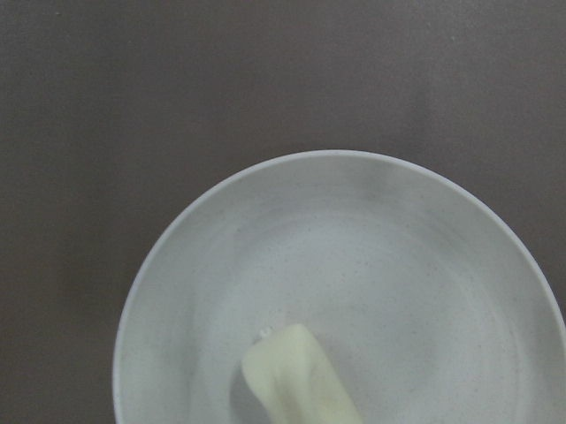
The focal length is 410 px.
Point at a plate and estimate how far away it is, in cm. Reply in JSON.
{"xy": [427, 304], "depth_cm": 19.9}
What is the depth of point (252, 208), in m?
0.204
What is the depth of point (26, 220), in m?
0.223
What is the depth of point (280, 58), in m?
0.222
